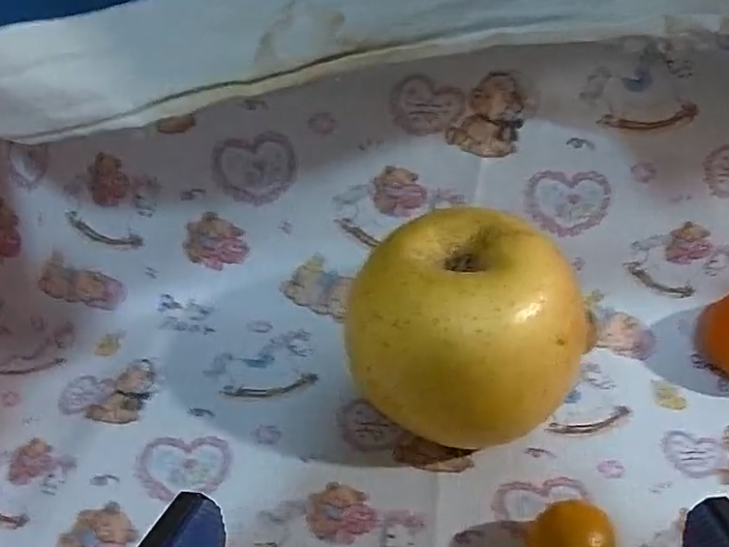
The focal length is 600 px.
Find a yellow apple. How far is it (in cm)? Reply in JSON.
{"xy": [465, 318], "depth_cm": 17.6}
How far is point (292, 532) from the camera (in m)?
0.184
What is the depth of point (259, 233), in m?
0.250
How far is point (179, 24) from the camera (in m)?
0.150
